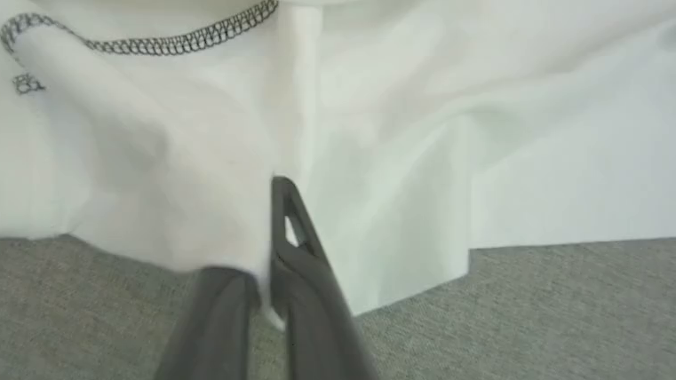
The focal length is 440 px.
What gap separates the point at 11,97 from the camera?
0.115m

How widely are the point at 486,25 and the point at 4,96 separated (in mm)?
162

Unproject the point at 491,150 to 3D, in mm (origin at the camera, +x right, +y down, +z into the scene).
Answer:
(50, -13, 155)

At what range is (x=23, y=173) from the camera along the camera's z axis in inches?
4.52

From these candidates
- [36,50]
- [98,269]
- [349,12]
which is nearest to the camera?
[36,50]

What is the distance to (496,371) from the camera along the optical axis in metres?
0.151

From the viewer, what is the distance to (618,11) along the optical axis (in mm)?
177

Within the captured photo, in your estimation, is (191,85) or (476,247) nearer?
(191,85)

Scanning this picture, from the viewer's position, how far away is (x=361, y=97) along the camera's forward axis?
14.7cm

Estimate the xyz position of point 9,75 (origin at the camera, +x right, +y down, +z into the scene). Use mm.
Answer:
(-100, -35, 116)

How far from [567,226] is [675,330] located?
52mm

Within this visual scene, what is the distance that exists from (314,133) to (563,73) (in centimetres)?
8.6

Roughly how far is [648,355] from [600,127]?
7.7 cm

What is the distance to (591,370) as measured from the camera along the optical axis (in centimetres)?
16.1

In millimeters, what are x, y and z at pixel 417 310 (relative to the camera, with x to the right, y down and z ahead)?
(23, 36, 143)

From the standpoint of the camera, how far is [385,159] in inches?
5.52

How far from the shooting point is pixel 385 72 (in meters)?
0.150

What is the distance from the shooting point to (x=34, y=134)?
0.116 m

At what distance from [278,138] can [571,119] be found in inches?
3.98

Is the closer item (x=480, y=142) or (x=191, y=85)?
(x=191, y=85)

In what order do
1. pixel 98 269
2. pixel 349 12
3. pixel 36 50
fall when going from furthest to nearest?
pixel 349 12
pixel 98 269
pixel 36 50
